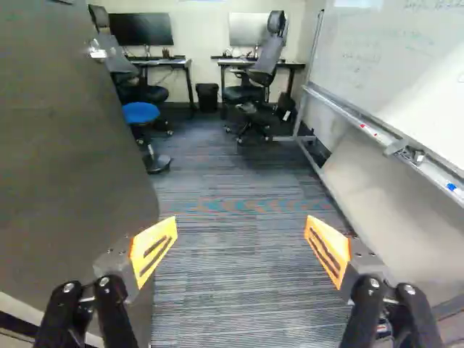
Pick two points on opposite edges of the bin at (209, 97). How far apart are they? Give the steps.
Actual size ~ 30.7 cm
Opposite edges: (198, 97), (217, 97)
Size in pixels = 217 - 198 = 19 px
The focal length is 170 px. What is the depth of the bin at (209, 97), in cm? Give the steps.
Distance = focal length * actual size / size in pixels = 170 * 30.7 / 19 = 274.7 cm
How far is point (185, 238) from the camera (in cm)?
115.3
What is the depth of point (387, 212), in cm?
102.1
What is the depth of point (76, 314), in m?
0.097
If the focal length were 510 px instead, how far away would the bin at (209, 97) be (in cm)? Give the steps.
Distance = focal length * actual size / size in pixels = 510 * 30.7 / 19 = 824.1 cm
